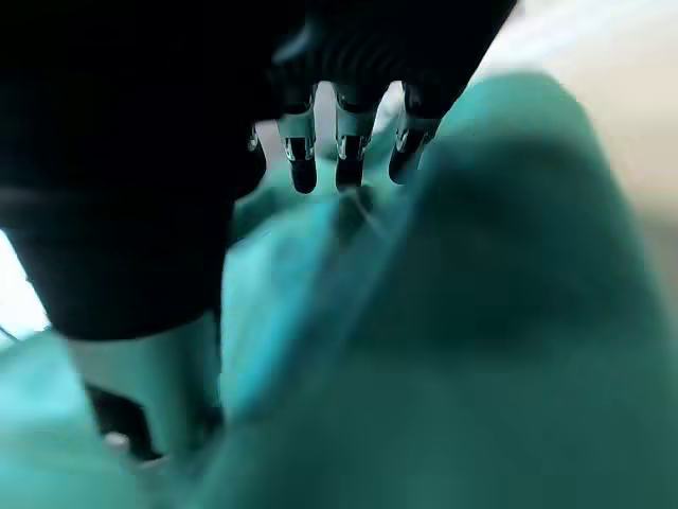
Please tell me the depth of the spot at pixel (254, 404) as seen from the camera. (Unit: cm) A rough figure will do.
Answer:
about 10 centimetres
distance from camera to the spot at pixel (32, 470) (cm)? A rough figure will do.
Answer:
about 14 centimetres
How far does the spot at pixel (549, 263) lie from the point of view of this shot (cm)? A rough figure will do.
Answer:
about 13 centimetres
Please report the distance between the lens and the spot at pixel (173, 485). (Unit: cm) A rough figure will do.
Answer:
about 8 centimetres
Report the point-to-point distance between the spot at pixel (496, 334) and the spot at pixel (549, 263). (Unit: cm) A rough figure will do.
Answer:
about 5 centimetres
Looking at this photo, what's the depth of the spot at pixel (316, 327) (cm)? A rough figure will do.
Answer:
about 12 centimetres
